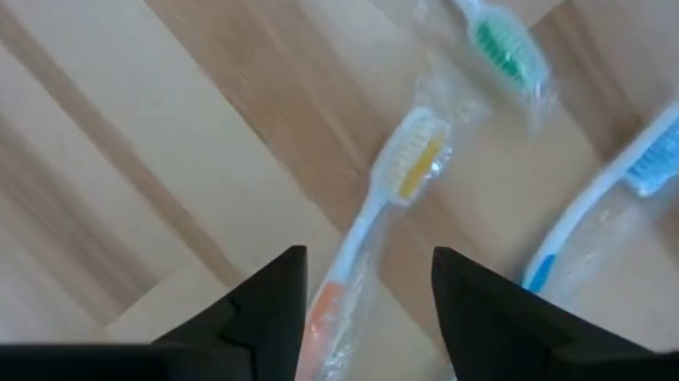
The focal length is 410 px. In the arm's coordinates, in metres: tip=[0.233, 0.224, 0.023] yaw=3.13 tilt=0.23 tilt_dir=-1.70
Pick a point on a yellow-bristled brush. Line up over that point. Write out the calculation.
Yellow-bristled brush: at (372, 222)
Going straight down, the gripper lands at: (359, 236)
Gap right in the picture ≈ 0.004 m
Gap up in the picture ≈ 0.005 m
Picture right, in the arm's axes = (cos(yaw), sin(yaw)) = (cos(3.13), sin(3.13)) = (-1.000, 0.012)
Picture up, in the arm's axes = (-sin(yaw), cos(yaw)) = (-0.012, -1.000)
Move = gap right × picture right + gap up × picture up = 0.004 × (-1.000, 0.012) + 0.005 × (-0.012, -1.000) = (-0.004, -0.005) m
Goal = tip + move = (0.233, 0.224) + (-0.004, -0.005) = (0.229, 0.219) m
Distance to move = √((-0.004)² + (-0.005)²) = 0.006 m
Already lined up (within 0.02 m)? 0.006 < 0.02, so yes
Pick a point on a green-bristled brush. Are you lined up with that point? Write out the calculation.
Green-bristled brush: at (497, 39)
Going straight down, the gripper lands at: (359, 236)
Gap right in the picture ≈ 0.041 m
Gap up in the picture ≈ 0.063 m
Picture right, in the arm's axes = (cos(yaw), sin(yaw)) = (cos(3.13), sin(3.13)) = (-1.000, 0.012)
Picture up, in the arm's axes = (-sin(yaw), cos(yaw)) = (-0.012, -1.000)
Move = gap right × picture right + gap up × picture up = 0.041 × (-1.000, 0.012) + 0.063 × (-0.012, -1.000) = (-0.042, -0.063) m
Goal = tip + move = (0.233, 0.224) + (-0.042, -0.063) = (0.191, 0.161) m
Distance to move = √((-0.042)² + (-0.063)²) = 0.076 m
Lined up (within 0.02 m)? 0.076 ≥ 0.02, so no
